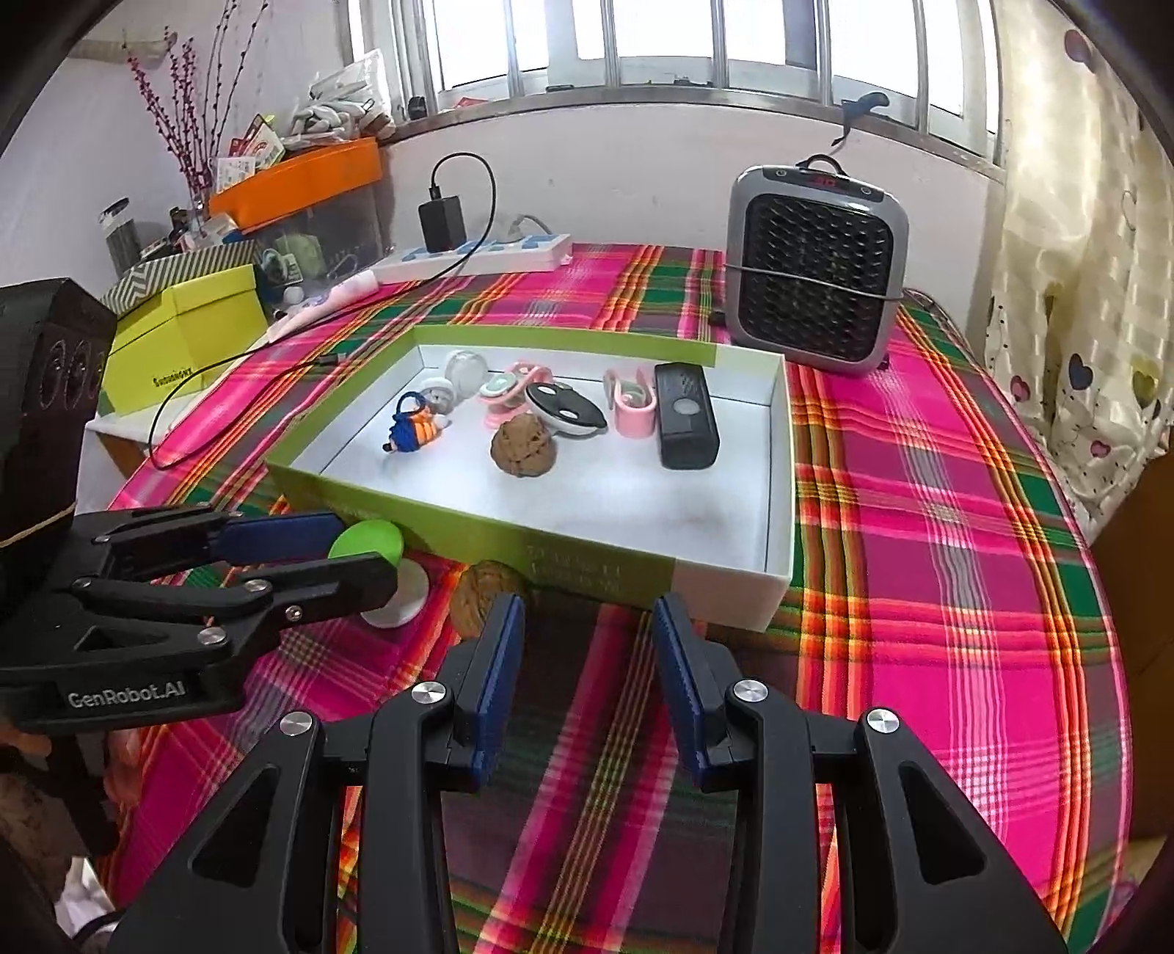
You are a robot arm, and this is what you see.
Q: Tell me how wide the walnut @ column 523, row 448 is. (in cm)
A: 3cm or so.
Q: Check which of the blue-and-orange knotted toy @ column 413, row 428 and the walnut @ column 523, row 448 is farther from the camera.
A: The blue-and-orange knotted toy, it's more distant.
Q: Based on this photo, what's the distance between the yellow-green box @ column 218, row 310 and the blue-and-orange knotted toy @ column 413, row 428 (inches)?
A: Straight line: 16in.
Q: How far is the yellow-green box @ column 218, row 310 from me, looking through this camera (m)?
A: 0.36m, roughly.
